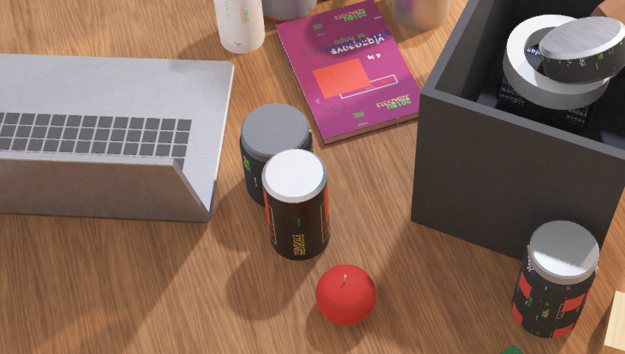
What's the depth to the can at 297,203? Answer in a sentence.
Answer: It's 99.5 centimetres away.
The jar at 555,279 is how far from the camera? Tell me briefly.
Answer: 93.1 centimetres, roughly.
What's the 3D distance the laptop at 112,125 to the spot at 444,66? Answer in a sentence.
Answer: My estimate is 43.8 centimetres.
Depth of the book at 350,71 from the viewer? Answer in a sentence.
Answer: It's about 122.5 centimetres away.
